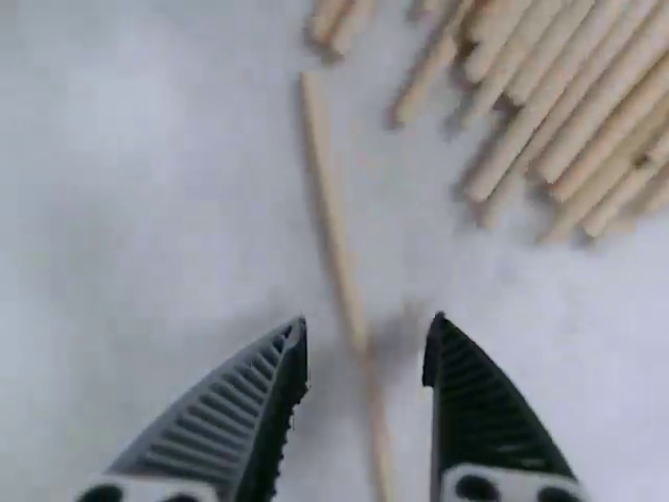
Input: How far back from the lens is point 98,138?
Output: Depth: 13.1 centimeters.
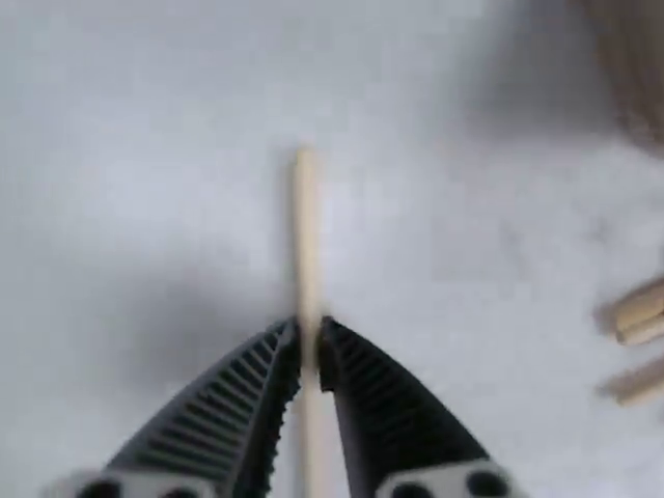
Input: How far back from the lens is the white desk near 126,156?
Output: Depth: 11.0 centimeters.
